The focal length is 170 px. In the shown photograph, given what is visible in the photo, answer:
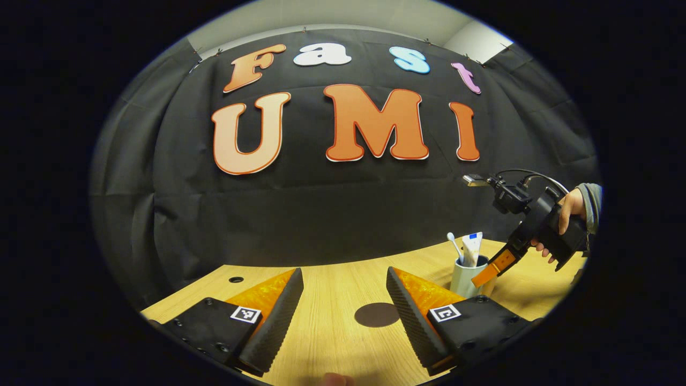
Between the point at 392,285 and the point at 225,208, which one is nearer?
the point at 392,285

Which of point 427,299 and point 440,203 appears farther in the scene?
point 440,203

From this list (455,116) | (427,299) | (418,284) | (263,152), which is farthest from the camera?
(455,116)

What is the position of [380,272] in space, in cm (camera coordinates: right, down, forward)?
(12.3, 28.4, 50.8)

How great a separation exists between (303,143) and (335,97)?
220mm

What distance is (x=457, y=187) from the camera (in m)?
0.610

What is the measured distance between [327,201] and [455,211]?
545mm

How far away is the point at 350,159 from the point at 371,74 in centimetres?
42.1

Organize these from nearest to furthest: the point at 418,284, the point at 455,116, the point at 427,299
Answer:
the point at 427,299 → the point at 418,284 → the point at 455,116

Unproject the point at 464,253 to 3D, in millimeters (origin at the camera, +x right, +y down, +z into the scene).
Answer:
(243, 129, 260)

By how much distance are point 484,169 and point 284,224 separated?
92.8 cm

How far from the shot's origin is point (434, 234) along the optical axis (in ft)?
2.066

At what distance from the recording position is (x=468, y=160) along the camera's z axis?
602mm

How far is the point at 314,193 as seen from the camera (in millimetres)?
536

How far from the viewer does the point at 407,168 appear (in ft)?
1.868

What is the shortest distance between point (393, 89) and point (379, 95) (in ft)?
0.257

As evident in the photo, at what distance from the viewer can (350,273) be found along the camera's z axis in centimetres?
52.1

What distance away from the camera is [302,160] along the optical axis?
1.685 feet

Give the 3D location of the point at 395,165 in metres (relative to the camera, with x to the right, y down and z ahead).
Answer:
(0.180, -0.121, 0.561)

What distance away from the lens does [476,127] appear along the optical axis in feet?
1.935

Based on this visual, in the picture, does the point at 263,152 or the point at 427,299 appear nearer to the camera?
the point at 427,299

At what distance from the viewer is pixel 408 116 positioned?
0.537m

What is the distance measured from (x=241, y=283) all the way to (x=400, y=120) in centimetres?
83.9
